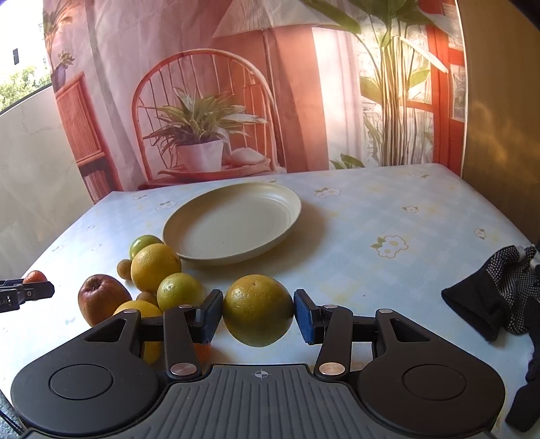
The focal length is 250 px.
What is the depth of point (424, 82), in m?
0.41
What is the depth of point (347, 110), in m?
0.51
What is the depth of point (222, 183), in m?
0.53
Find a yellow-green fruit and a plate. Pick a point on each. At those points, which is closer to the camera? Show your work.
Yellow-green fruit: at (257, 305), depth ≈ 12.6 cm
Plate: at (233, 223), depth ≈ 36.0 cm
Comparison: 12.6 < 36.0
Closer: yellow-green fruit
